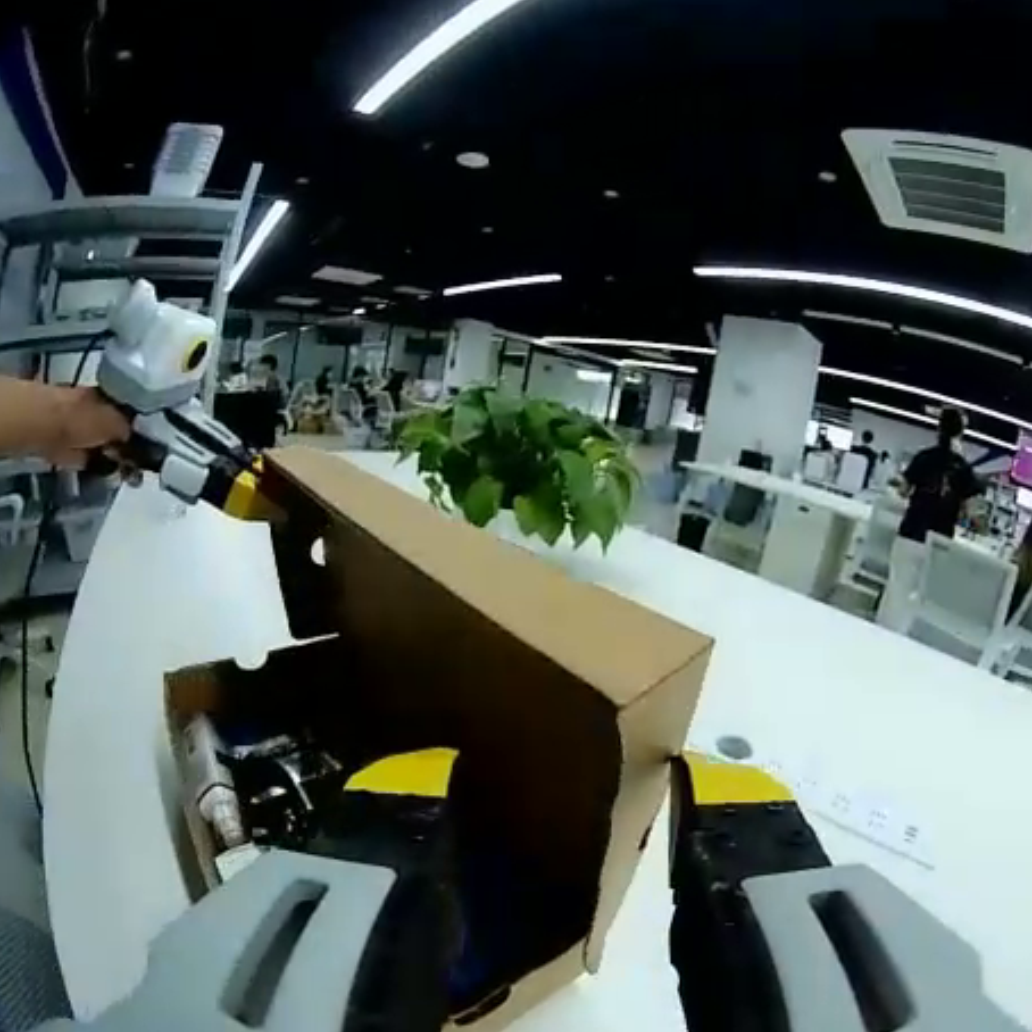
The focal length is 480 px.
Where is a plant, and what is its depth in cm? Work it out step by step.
Pixel: (535, 458)
Edges: (506, 507), (533, 399)
Span in pixels = sqrt((533 - 506)**2 + (507 - 399)**2) = 111 px
Actual span ~ 15.3 cm
Depth = focal length * actual span / span in pixels = 480 * 15.3 / 111 = 66.2 cm
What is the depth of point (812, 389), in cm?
500.7
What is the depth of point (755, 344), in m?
5.096
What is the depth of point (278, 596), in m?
0.560
